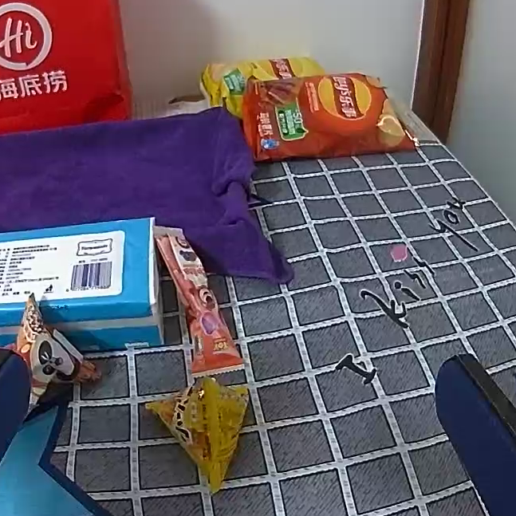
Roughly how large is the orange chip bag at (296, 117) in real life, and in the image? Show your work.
Actual size ≈ 17.6 cm
Endpoints: (243, 121), (394, 110)
Apparent size = √((394 − 243)² + (121 − 110)²) = 151 px
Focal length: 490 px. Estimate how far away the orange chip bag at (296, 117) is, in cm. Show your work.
Depth = focal length × actual size / apparent size = 490 × 17.6 / 151 = 57.1 cm
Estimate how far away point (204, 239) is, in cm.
40.7
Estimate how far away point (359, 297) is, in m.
0.386
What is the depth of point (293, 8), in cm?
65.5
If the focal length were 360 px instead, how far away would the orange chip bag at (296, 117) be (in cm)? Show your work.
Depth = focal length × actual size / apparent size = 360 × 17.6 / 151 = 42.0 cm
